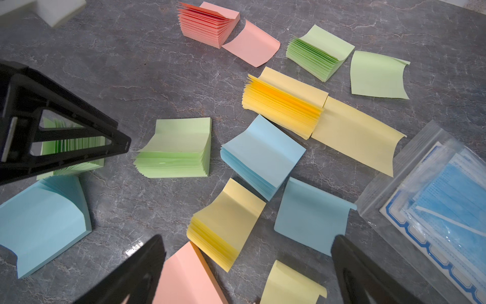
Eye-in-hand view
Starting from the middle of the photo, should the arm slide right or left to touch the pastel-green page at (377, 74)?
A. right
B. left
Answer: A. right
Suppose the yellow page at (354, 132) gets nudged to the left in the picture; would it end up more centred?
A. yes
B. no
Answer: A. yes
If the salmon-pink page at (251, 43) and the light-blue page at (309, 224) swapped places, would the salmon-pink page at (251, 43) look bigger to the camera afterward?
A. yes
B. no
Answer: A. yes
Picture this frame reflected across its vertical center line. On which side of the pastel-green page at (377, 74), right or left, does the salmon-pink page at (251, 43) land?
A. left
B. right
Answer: B. right
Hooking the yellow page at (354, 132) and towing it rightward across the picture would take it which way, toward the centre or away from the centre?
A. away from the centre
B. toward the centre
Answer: A. away from the centre
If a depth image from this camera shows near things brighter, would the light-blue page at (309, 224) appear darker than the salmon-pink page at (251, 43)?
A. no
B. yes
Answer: A. no
